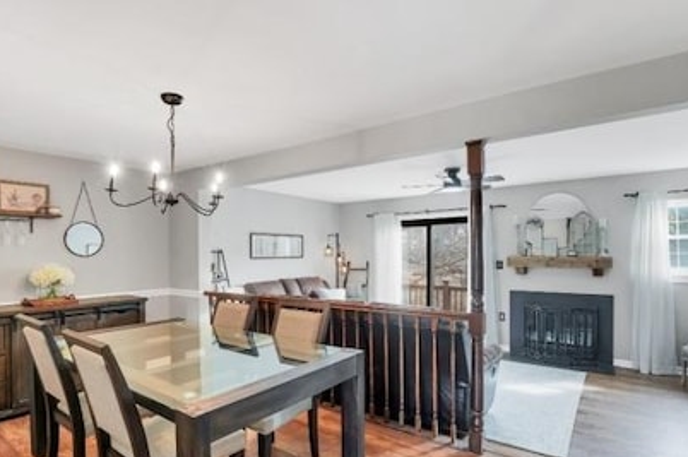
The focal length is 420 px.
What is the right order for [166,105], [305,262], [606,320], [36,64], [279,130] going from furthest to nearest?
[305,262]
[606,320]
[279,130]
[166,105]
[36,64]

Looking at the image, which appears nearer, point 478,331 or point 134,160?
point 478,331

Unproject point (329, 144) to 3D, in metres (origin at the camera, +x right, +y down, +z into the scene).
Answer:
(-0.13, -0.70, 3.66)

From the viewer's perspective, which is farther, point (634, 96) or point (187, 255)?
point (187, 255)

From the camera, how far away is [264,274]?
6.29 metres

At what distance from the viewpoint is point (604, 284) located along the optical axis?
520cm

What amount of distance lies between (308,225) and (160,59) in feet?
16.6

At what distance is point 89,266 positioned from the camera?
4188mm

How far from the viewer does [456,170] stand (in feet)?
14.7

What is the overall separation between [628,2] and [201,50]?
1871mm

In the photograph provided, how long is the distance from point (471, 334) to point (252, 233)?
157 inches

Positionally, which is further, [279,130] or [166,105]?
[279,130]

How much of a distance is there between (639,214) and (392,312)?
11.9 feet

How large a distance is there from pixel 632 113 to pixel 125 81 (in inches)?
111

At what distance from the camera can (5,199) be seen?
367 cm

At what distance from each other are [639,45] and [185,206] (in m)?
4.25

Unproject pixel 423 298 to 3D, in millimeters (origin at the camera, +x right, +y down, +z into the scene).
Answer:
(1328, 1203, 6956)

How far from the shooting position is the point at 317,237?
7327 mm

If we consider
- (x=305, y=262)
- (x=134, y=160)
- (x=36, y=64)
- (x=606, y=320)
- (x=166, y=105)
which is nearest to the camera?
(x=36, y=64)

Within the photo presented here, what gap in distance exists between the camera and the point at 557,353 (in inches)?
208

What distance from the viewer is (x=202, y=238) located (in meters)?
4.65

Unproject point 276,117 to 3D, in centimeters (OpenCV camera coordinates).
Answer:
(-50, -80, 310)

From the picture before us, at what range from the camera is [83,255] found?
4.14 metres
